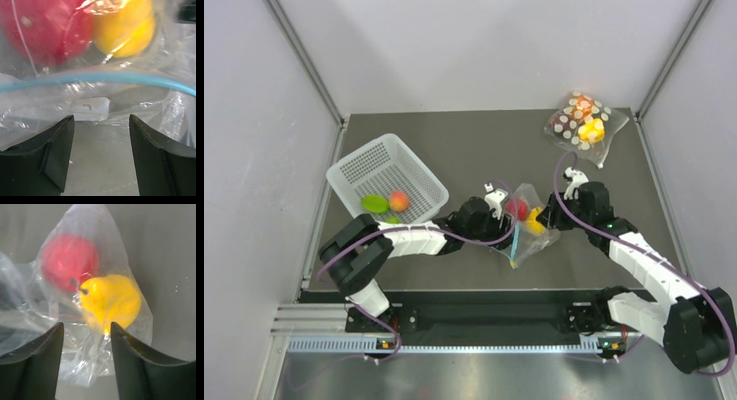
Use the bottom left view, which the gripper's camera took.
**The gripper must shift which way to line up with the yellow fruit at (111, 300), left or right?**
Right.

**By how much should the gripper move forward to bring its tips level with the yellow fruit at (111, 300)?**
About 3.4 centimetres.

